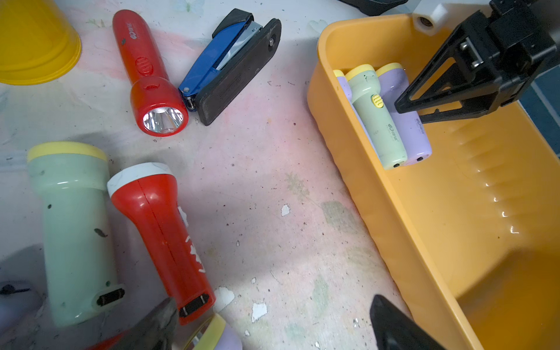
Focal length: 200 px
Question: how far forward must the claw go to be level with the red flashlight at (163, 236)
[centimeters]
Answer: 5.5 centimeters more.

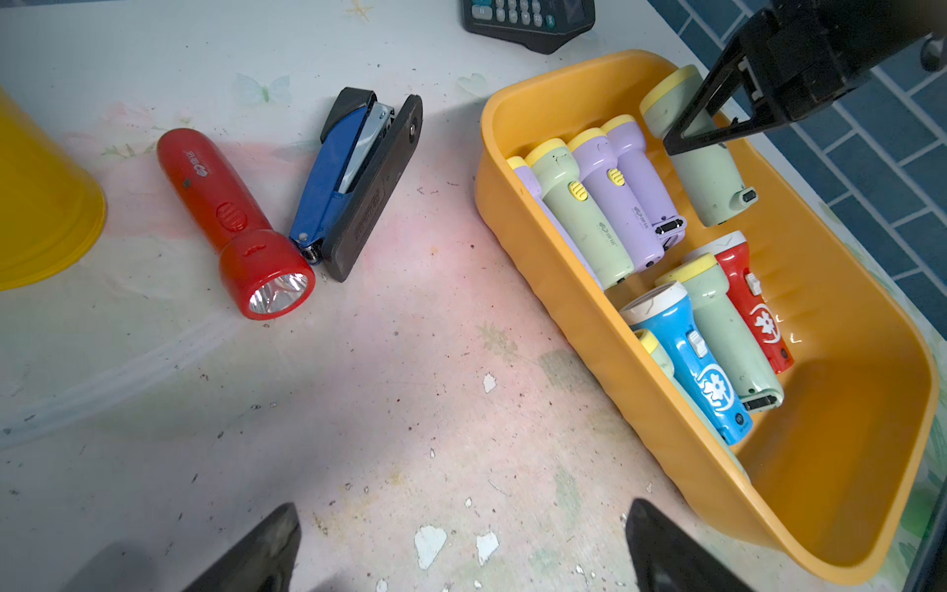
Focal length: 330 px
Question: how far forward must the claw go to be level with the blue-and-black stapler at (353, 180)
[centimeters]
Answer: 19.0 centimeters more.

